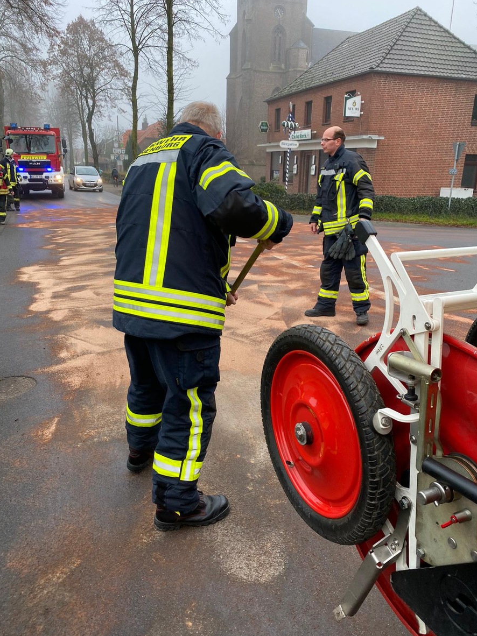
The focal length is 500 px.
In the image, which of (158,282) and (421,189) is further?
(421,189)

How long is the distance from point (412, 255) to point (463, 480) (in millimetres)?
743

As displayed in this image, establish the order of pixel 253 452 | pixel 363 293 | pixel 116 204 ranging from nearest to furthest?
pixel 253 452, pixel 363 293, pixel 116 204

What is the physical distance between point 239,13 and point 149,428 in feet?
189

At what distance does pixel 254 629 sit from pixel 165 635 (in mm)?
329

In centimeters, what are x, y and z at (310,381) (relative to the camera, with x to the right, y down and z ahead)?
(24, 21, 167)

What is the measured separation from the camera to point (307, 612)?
6.35 feet

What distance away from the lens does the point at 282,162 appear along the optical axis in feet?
107

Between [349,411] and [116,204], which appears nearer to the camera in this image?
[349,411]

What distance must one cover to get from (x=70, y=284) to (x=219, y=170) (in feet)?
19.9

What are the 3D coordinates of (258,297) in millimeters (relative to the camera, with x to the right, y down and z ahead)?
(273, -281, 6800)

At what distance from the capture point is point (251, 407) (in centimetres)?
369

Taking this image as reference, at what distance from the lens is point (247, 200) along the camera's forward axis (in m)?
1.99

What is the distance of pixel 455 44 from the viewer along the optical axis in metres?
24.3

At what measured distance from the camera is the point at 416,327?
1.34 m

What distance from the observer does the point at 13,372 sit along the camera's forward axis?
427 cm

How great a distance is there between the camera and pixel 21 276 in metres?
8.12

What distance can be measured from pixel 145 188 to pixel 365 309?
391 cm

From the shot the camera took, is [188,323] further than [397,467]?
Yes

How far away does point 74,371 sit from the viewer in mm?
4298

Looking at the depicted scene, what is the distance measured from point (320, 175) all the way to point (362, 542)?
4.87 metres

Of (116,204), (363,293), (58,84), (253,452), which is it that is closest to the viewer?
(253,452)

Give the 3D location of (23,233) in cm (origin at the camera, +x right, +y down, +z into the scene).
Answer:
(-560, -220, 1312)
